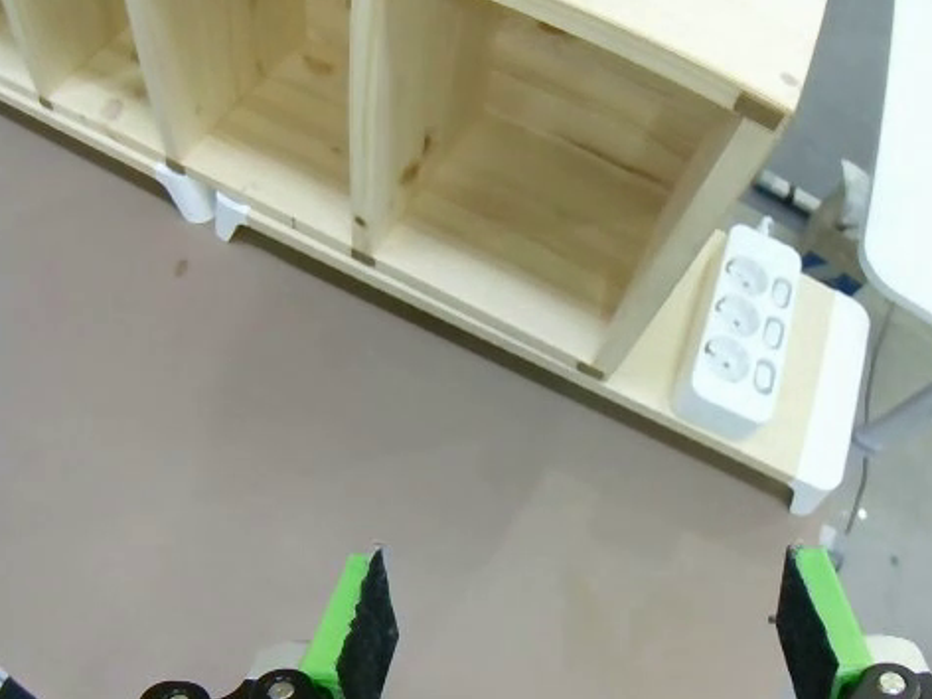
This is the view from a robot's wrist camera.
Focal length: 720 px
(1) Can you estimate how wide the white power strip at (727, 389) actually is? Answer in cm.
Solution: Approximately 7.6 cm.
